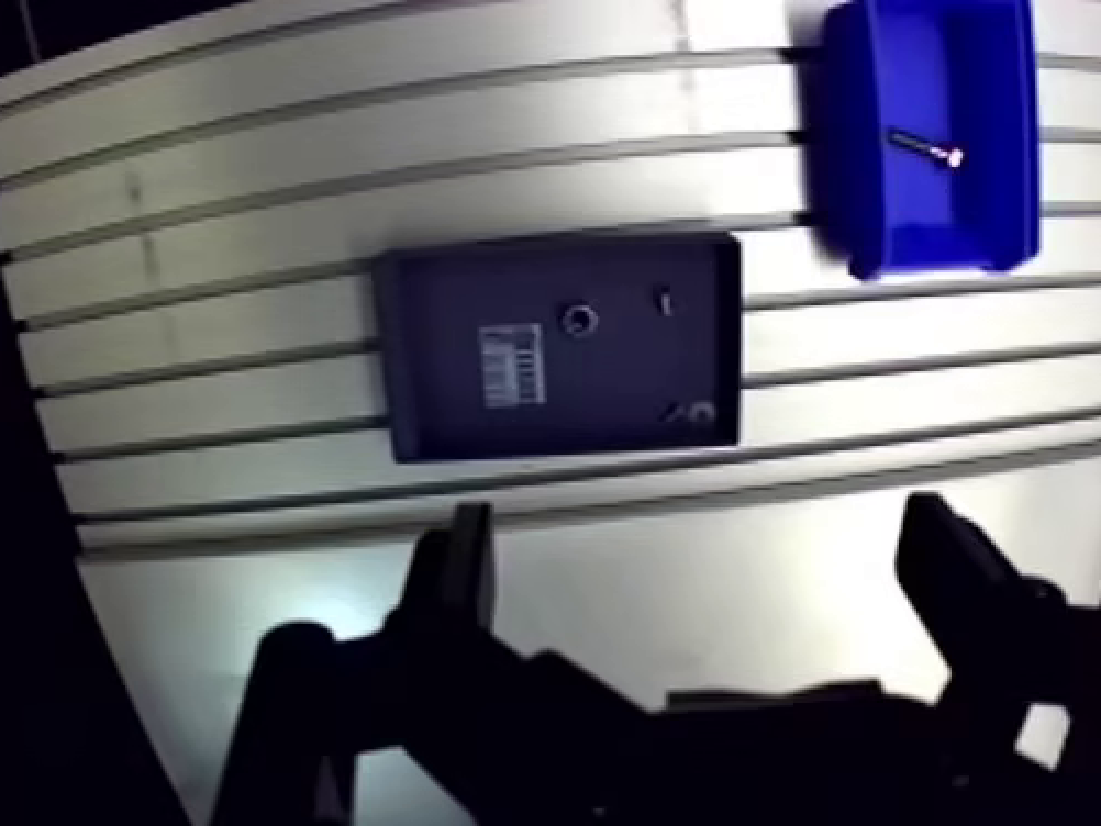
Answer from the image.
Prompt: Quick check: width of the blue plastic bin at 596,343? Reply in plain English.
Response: About 134 mm, judging by the image.

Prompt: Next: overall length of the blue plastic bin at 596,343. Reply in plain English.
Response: Somewhere around 207 mm.

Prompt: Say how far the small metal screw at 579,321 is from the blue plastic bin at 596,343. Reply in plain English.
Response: It's about 18 mm.

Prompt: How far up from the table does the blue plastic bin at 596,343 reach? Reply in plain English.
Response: It's 28 mm tall.

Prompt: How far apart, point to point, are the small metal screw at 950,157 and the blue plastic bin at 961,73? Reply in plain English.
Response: I get 56 mm.

